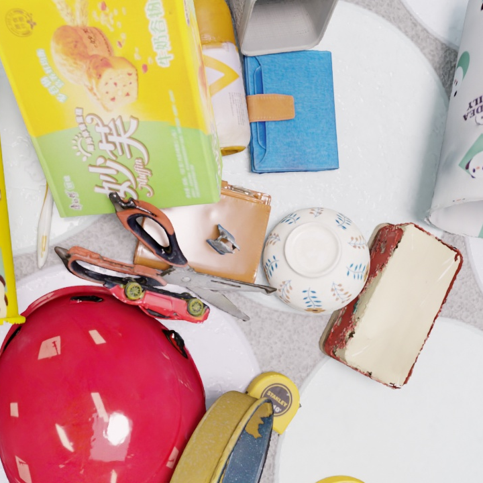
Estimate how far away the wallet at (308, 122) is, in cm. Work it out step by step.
Edges: (292, 51), (292, 172)
True size ~ 13.0 cm
Size in the image = 172 - 51 = 121 px
Focal length ~ 620 px
Depth = focal length * true size / size in the image = 620 * 13.0 / 121 = 66.6 cm
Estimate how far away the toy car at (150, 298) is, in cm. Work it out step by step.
Edges: (103, 284), (208, 316)
True size ~ 10.6 cm
Size in the image = sqrt((208 - 103)**2 + (316 - 284)**2) = 110 px
Depth = focal length * true size / size in the image = 620 * 10.6 / 110 = 59.7 cm
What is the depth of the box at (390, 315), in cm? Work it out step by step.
Edges: (425, 230), (356, 371)
True size ~ 17.0 cm
Size in the image = sqrt((425 - 356)**2 + (371 - 230)**2) = 157 px
Depth = focal length * true size / size in the image = 620 * 17.0 / 157 = 67.1 cm
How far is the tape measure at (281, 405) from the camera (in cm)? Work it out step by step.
Edges: (254, 377), (289, 423)
True size ~ 6.2 cm
Size in the image = sqrt((289 - 254)**2 + (423 - 377)**2) = 58 px
Depth = focal length * true size / size in the image = 620 * 6.2 / 58 = 66.3 cm
